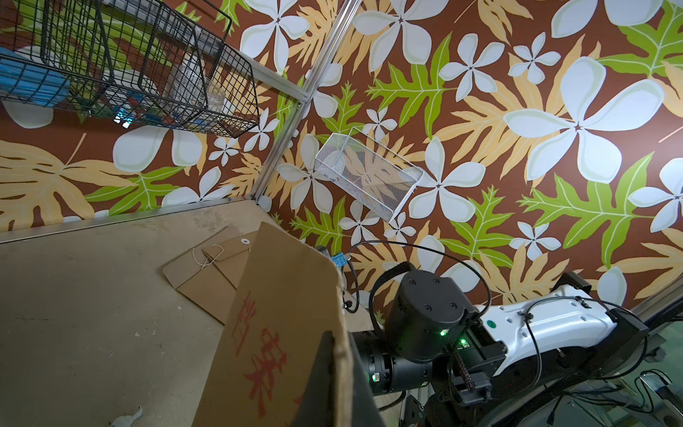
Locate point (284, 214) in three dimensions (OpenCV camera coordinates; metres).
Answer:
(-0.211, 0.017, 0.918)

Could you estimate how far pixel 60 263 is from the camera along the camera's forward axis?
15.24 inches

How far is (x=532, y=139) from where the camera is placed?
1.923ft

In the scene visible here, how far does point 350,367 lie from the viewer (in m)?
0.07

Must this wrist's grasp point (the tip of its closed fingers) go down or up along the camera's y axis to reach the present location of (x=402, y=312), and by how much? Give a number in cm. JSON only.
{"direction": "down", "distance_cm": 3.8}

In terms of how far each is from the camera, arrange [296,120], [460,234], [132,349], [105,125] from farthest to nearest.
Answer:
[296,120] > [460,234] > [105,125] > [132,349]

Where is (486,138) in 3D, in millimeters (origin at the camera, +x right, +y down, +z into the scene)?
(383, -175, 624)

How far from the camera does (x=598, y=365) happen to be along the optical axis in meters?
0.32

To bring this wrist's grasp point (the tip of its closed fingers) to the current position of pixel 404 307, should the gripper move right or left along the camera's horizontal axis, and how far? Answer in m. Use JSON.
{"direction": "right", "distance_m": 0.060}

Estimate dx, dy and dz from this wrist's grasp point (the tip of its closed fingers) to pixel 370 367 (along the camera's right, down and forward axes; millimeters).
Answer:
(30, 92, 136)

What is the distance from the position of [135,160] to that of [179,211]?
17.1 centimetres

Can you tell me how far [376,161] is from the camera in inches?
29.39

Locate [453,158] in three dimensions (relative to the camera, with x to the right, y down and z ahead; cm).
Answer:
(31.6, -13.4, 66.1)

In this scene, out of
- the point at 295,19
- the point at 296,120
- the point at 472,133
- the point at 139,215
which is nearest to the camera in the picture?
the point at 139,215

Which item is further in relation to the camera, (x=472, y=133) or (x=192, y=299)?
(x=472, y=133)

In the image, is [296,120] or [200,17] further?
[296,120]

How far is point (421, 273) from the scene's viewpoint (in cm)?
24.0

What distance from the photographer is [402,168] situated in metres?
0.72

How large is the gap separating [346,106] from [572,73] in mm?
553

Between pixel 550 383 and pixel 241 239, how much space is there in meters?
0.70

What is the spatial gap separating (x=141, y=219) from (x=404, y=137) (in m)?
0.69

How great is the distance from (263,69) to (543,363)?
0.76m

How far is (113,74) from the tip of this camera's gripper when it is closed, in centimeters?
32.4

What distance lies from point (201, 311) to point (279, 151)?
22.08 inches

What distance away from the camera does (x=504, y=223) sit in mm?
635

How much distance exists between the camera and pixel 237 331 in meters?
0.16
